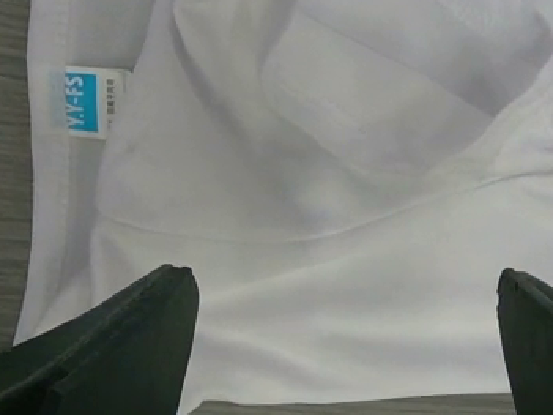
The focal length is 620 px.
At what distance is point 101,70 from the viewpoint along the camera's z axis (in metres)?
0.218

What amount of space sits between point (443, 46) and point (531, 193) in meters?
0.069

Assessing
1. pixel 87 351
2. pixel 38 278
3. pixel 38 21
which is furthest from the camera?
pixel 38 278

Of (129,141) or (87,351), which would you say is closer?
(87,351)

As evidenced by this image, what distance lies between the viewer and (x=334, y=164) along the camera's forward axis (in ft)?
0.762

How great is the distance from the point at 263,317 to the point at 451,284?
0.252 feet

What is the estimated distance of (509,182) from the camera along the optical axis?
23.7cm

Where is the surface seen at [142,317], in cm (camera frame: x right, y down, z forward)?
(-2.4, 2.0, 11.7)

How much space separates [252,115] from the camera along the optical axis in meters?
0.227

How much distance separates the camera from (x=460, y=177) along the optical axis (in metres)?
0.234

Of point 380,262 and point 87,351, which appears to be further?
point 380,262

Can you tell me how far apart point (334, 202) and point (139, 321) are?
0.428ft

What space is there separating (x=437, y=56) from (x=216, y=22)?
8.0 cm

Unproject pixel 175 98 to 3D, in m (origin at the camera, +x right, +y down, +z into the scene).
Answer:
(-0.034, -0.038, 0.222)

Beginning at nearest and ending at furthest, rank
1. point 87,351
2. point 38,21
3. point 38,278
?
point 87,351
point 38,21
point 38,278

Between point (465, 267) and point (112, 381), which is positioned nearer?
point (112, 381)

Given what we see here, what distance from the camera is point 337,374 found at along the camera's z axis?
0.253m

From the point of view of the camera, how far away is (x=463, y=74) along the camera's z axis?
226mm

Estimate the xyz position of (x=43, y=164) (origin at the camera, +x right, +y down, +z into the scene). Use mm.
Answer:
(-80, -15, 227)

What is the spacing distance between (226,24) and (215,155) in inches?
1.81

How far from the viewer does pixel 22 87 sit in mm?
222

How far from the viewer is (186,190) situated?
232 mm

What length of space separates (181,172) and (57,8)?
0.067 meters
